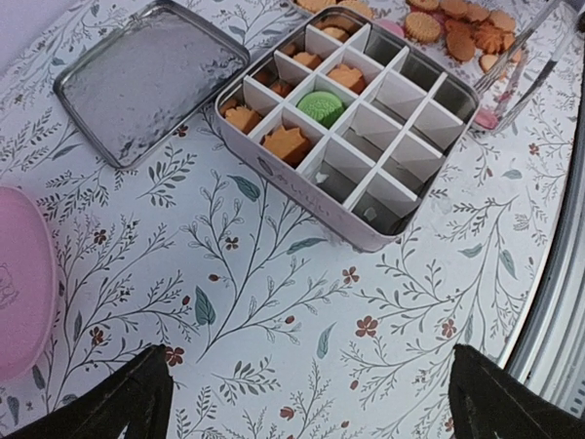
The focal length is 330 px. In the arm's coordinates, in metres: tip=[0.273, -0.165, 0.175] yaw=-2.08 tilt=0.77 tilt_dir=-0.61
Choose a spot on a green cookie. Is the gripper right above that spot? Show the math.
Green cookie: at (324, 106)
Where the gripper would land: (291, 330)
Error right in the image ≈ 0.025 m
Error up in the image ≈ 0.183 m
Image right, in the arm's axes = (cos(yaw), sin(yaw)) = (cos(-2.08), sin(-2.08)) = (-0.487, -0.873)
Image up, in the arm's axes = (-sin(yaw), cos(yaw)) = (0.873, -0.487)
Move = error right · image right + error up · image up = 0.025 · (-0.487, -0.873) + 0.183 · (0.873, -0.487) = (0.148, -0.111) m
Target = tip + move = (0.273, -0.165) + (0.148, -0.111) = (0.421, -0.276) m
Length of the move = √(0.148² + (-0.111)²) = 0.185 m
Lined up (within 0.02 m)? 0.185 ≥ 0.02, so no
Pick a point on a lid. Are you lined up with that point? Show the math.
Lid: at (131, 90)
Where the gripper would land: (291, 330)
Error right in the image ≈ -0.177 m
Error up in the image ≈ 0.229 m
Image right, in the arm's axes = (cos(yaw), sin(yaw)) = (cos(-2.08), sin(-2.08)) = (-0.487, -0.873)
Image up, in the arm's axes = (-sin(yaw), cos(yaw)) = (0.873, -0.487)
Move = error right · image right + error up · image up = -0.177 · (-0.487, -0.873) + 0.229 · (0.873, -0.487) = (0.286, 0.043) m
Target = tip + move = (0.273, -0.165) + (0.286, 0.043) = (0.559, -0.122) m
Length of the move = √(0.286² + 0.043²) = 0.289 m
Lined up (within 0.02 m)? 0.289 ≥ 0.02, so no
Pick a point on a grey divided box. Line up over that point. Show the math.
Grey divided box: at (408, 104)
Where the gripper would land: (291, 330)
Error right in the image ≈ 0.106 m
Error up in the image ≈ 0.199 m
Image right, in the arm's axes = (cos(yaw), sin(yaw)) = (cos(-2.08), sin(-2.08)) = (-0.487, -0.873)
Image up, in the arm's axes = (-sin(yaw), cos(yaw)) = (0.873, -0.487)
Move = error right · image right + error up · image up = 0.106 · (-0.487, -0.873) + 0.199 · (0.873, -0.487) = (0.122, -0.189) m
Target = tip + move = (0.273, -0.165) + (0.122, -0.189) = (0.395, -0.354) m
Length of the move = √(0.122² + (-0.189)²) = 0.225 m
Lined up already (within 0.02 m)? 0.225 ≥ 0.02, so no
